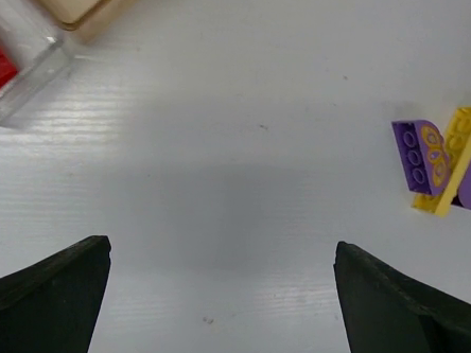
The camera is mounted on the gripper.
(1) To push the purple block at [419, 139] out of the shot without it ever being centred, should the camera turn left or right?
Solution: left
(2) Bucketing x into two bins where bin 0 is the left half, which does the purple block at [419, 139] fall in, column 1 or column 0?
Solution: column 1
